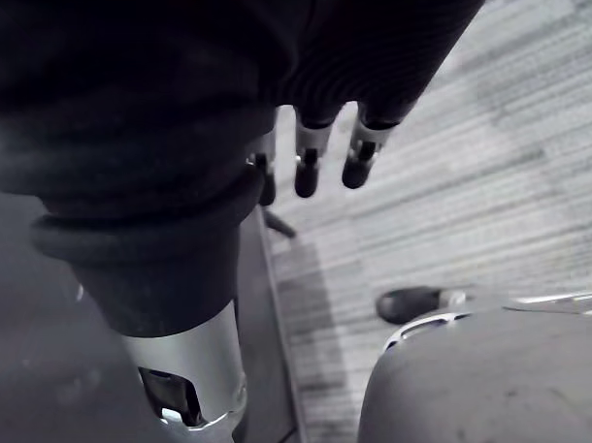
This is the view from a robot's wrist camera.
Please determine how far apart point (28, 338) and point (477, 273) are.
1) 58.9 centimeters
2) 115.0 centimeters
1) 58.9 centimeters
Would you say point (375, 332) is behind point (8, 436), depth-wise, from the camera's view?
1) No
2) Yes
2) Yes
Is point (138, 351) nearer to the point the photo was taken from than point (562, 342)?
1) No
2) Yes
2) Yes
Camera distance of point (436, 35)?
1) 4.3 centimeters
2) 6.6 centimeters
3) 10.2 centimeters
2) 6.6 centimeters
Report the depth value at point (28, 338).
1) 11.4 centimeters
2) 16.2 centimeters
2) 16.2 centimeters
